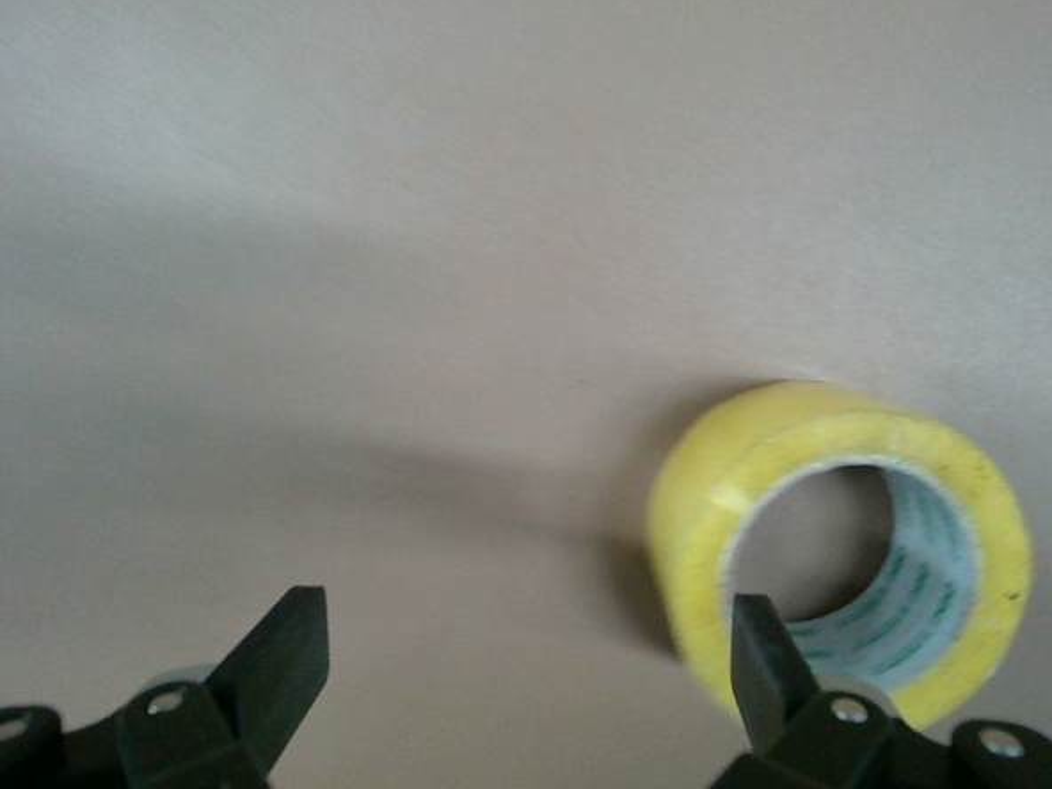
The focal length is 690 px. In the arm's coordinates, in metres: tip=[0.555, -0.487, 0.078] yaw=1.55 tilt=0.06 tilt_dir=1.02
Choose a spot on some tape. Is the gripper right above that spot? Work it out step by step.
Tape: pixel (926, 633)
Where the gripper would land: (534, 517)
Offset right in the picture ≈ 0.124 m
Offset up in the picture ≈ -0.030 m
Picture right, in the arm's axes = (cos(yaw), sin(yaw)) = (cos(1.55), sin(1.55)) = (0.021, 1.000)
Picture up, in the arm's axes = (-sin(yaw), cos(yaw)) = (-1.000, 0.021)
Move = offset right * picture right + offset up * picture up = 0.124 * (0.021, 1.000) + (-0.030) * (-1.000, 0.021) = (0.033, 0.123) m
Goal = tip + move = (0.555, -0.487) + (0.033, 0.123) = (0.588, -0.364) m
Length of the move = sqrt(0.033^2 + 0.123^2) = 0.127 m
Lined up (within 0.02 m)? 0.127 >= 0.02, so no
